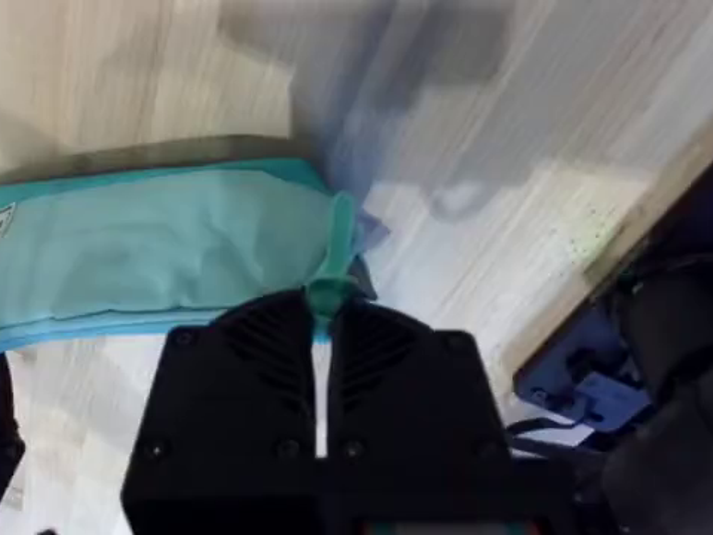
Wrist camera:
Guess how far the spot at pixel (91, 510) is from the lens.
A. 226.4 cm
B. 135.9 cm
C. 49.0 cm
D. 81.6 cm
C
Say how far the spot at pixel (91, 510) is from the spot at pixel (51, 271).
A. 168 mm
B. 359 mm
B
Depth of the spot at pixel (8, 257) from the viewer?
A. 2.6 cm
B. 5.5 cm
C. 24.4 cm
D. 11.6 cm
C
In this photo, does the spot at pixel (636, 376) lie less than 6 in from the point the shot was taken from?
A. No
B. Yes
A
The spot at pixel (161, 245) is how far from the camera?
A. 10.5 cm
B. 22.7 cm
B
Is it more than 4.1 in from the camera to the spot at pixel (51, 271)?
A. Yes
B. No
A
